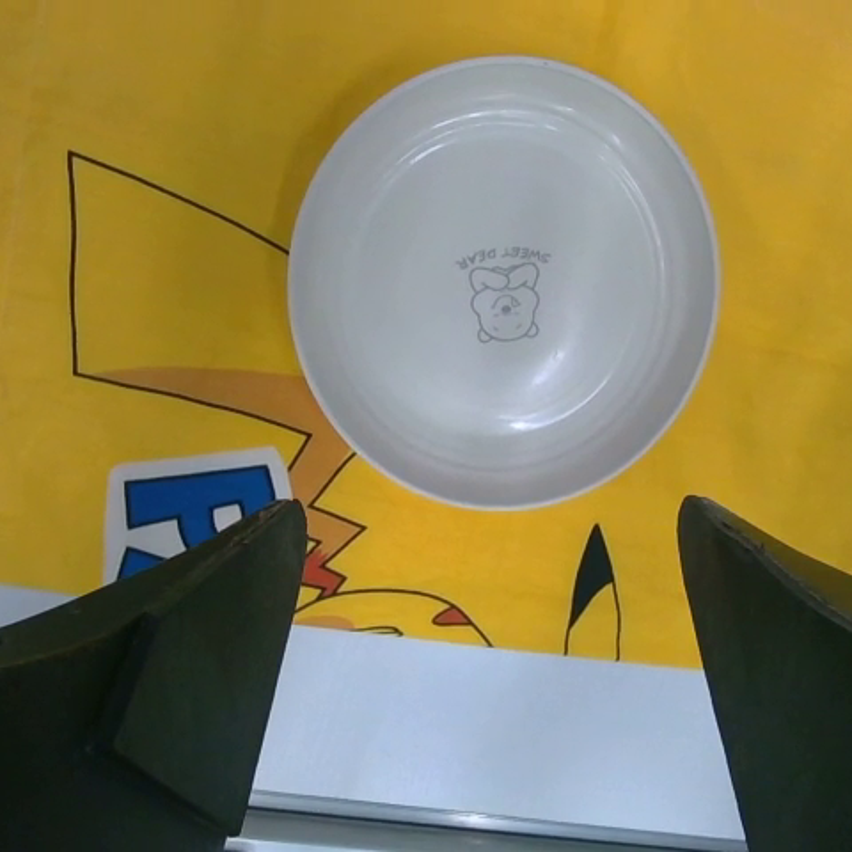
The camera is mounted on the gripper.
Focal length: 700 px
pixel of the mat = <123, 107>
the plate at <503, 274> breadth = 20 centimeters
